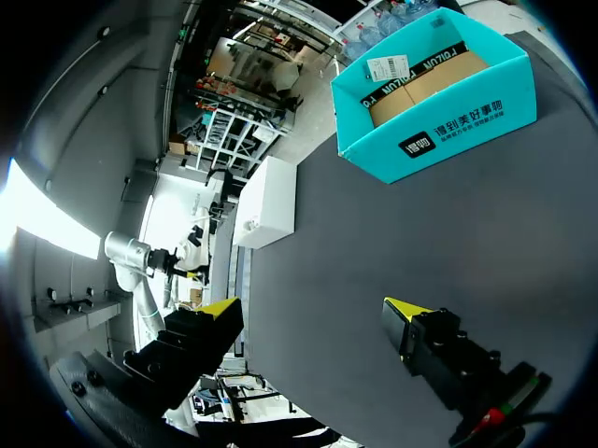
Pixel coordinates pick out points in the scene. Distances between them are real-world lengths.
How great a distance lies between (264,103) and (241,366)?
4114 millimetres

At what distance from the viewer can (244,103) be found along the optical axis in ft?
8.722

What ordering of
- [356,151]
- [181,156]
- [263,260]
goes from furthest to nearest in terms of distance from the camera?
[181,156] > [263,260] > [356,151]

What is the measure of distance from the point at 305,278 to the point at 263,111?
3.337 meters

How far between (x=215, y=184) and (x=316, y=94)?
2.515 m

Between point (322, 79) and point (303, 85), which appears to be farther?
point (303, 85)

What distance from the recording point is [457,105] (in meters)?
0.183

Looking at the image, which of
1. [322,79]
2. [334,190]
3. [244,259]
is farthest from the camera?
[322,79]

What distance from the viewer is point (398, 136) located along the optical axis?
27.5 centimetres

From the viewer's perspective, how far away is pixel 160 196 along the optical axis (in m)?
3.552

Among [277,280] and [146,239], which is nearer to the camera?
[277,280]

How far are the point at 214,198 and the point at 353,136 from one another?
12.474 ft

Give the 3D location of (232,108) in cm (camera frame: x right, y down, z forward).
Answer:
(-135.3, -202.6, 262.4)

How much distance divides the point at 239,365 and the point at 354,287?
2.233 meters

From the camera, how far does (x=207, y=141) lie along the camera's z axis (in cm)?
332.2

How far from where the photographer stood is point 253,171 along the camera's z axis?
442.6 centimetres

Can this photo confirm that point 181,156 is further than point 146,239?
Yes

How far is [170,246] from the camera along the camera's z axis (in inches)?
136.65

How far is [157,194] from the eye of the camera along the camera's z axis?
3517mm

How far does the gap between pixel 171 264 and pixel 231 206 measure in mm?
3235

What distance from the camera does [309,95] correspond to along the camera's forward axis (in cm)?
292.9

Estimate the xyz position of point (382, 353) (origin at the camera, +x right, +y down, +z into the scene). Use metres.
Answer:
(0.148, 0.263, 0.339)

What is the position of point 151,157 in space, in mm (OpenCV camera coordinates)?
(-3975, -1789, 3365)
